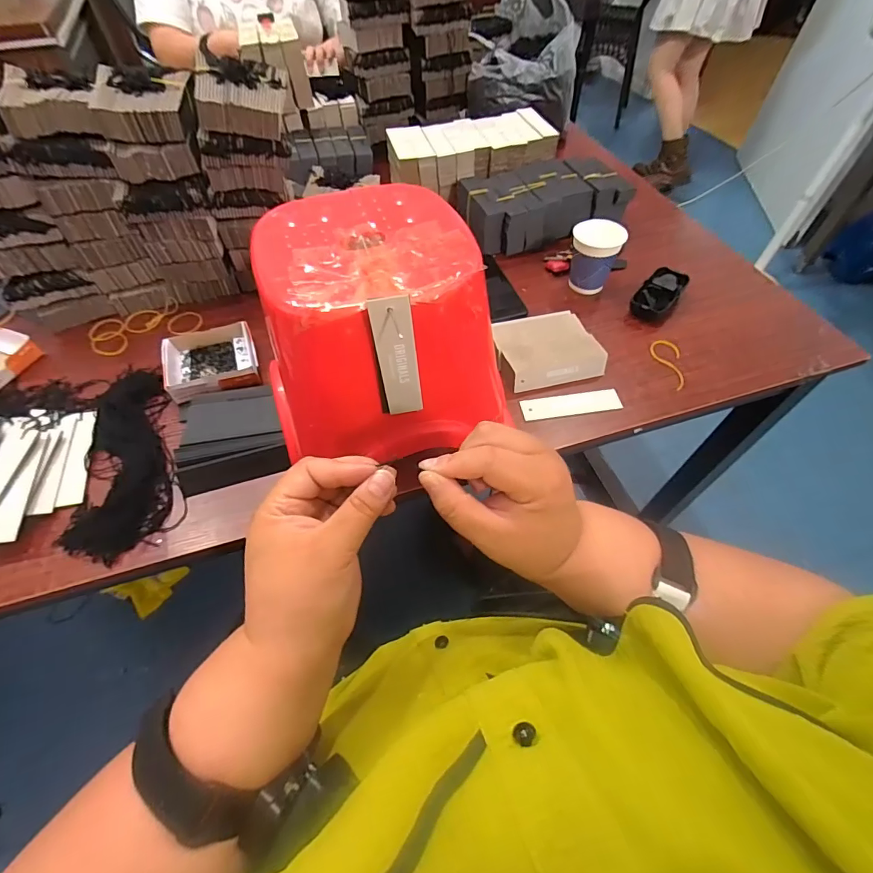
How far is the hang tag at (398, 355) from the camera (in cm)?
37.7
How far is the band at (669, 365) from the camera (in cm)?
60.4
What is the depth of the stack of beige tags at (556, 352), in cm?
60.2
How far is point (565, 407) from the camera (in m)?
0.565
